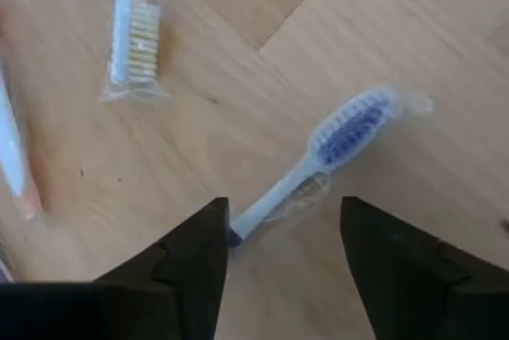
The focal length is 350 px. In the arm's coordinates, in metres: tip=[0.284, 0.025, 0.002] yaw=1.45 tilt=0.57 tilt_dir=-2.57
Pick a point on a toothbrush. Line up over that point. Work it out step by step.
Toothbrush: pixel (346, 131)
Where the gripper would land: (288, 208)
Gap right in the picture ≈ 0.019 m
Gap up in the picture ≈ 0.023 m
Picture right, in the arm's axes = (cos(yaw), sin(yaw)) = (cos(1.45), sin(1.45)) = (0.121, 0.993)
Picture up, in the arm's axes = (-sin(yaw), cos(yaw)) = (-0.993, 0.121)
Move = gap right * picture right + gap up * picture up = 0.019 * (0.121, 0.993) + 0.023 * (-0.993, 0.121) = (-0.021, 0.022) m
Goal = tip + move = (0.284, 0.025) + (-0.021, 0.022) = (0.263, 0.047) m
Length of the move = sqrt((-0.021)^2 + 0.022^2) = 0.030 m
Lined up before moving (within 0.02 m)? 0.030 >= 0.02, so no
